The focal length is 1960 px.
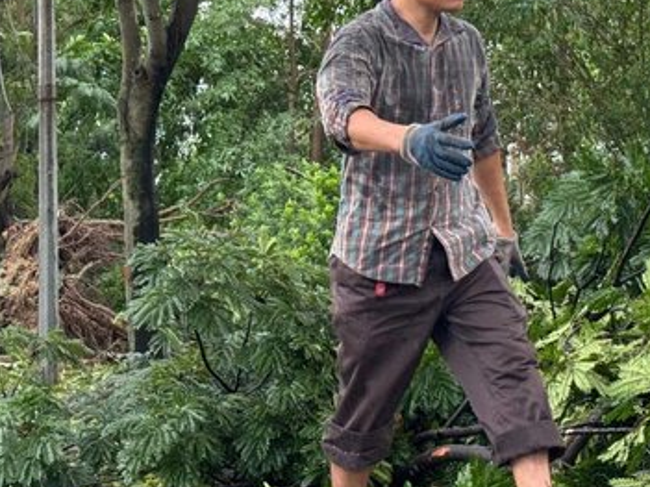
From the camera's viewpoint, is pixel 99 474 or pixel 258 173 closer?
pixel 99 474

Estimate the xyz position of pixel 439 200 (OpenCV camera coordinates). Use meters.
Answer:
(0.34, -0.13, 5.79)

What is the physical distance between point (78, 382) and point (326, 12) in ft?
41.1

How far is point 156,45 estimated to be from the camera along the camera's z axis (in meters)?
17.9

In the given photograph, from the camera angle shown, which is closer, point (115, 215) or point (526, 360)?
point (526, 360)

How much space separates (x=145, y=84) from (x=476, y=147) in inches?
477

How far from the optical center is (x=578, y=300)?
24.8 feet

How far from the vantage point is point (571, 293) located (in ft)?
24.7

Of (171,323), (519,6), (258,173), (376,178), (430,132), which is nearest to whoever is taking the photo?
(430,132)

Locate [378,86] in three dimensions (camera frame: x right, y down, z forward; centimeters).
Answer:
(16, -47, 580)

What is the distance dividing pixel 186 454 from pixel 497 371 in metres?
3.63

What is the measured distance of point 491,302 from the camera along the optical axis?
5790mm

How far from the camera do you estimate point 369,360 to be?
5887 millimetres

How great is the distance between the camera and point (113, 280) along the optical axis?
24950 mm

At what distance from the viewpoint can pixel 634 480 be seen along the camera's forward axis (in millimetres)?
6390

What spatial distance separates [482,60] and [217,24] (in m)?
29.6

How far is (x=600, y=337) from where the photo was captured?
22.3 ft

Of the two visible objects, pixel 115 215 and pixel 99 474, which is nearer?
pixel 99 474

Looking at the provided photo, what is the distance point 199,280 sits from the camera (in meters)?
8.92

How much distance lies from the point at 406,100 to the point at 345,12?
21388mm

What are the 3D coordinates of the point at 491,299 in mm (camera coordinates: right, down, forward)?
(494, 164, 5797)

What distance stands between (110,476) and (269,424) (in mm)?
1132

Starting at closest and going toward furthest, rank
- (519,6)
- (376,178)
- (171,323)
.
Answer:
(376,178)
(171,323)
(519,6)
